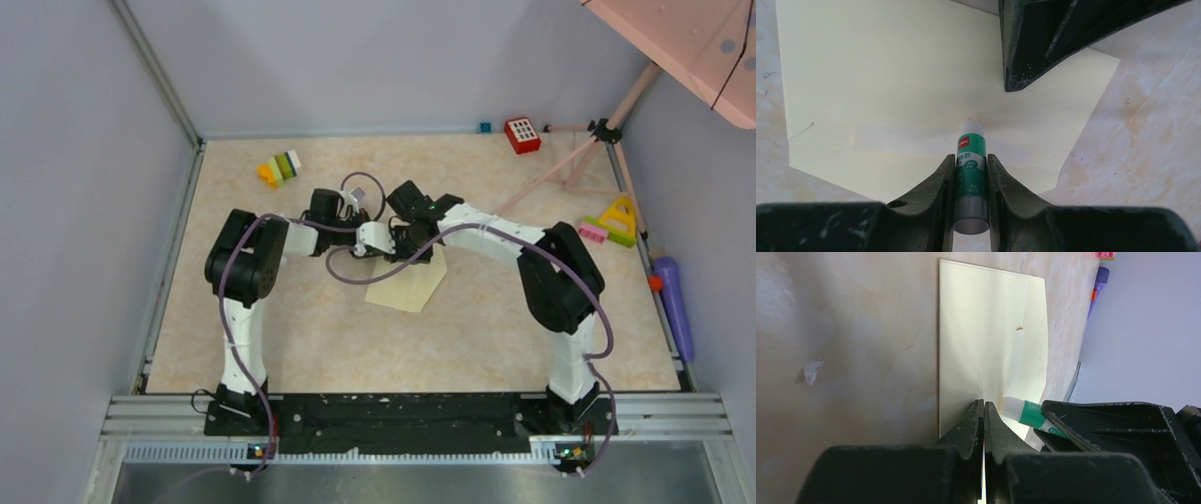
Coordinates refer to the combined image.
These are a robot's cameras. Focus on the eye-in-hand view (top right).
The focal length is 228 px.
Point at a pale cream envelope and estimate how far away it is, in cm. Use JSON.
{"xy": [887, 79], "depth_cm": 14.5}
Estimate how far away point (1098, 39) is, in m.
0.11
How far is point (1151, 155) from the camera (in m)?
0.24
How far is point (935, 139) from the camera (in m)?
0.17
